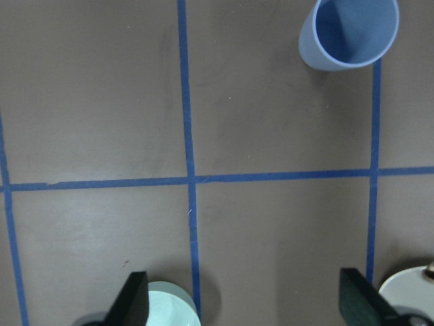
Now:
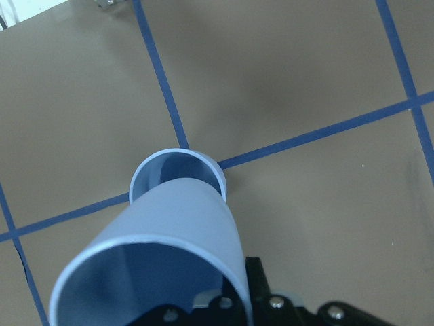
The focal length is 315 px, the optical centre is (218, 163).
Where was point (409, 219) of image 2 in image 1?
[155, 82]
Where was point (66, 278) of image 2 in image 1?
out of view
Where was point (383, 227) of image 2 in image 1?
[133, 84]
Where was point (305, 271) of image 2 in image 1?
[63, 107]
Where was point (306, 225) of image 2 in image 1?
[72, 68]
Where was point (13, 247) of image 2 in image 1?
out of view
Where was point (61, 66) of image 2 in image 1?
out of view
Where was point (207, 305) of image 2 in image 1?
on the gripper
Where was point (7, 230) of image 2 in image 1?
out of view
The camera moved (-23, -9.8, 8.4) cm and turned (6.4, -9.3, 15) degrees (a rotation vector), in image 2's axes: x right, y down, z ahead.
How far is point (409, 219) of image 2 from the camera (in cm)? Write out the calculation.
Same point in image 1: (155, 82)
Lens distortion: small
With the camera's turn undone = (155, 82) rotated by (-6.4, 9.3, -15) degrees = (194, 131)
Disparity in x = 194 - 409 = -215 px
Pixels from centre = 194 - 218 = -24 px
Depth = (focal length * move right - pixels from centre * move ahead) / disparity = (315 * (-23) - (-24) * 8.4) / (-215) = (-7245 - (-201.6)) / (-215) = -7043.4 / (-215) = 32.8 cm
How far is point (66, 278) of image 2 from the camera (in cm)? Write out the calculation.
Same point in image 1: out of view, so can't triangulate
Depth by eye: about 12.9 cm
